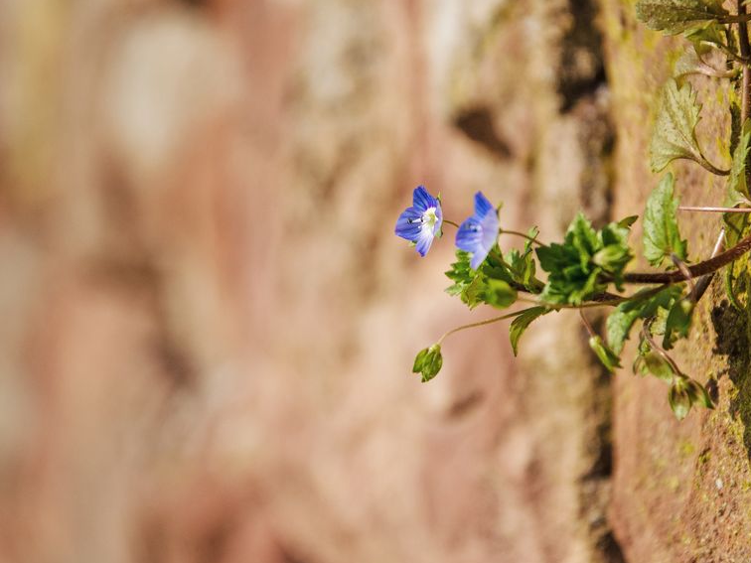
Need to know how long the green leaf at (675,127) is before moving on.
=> 0.013 m.
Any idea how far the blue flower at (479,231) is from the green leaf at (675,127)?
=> 0.037 m.
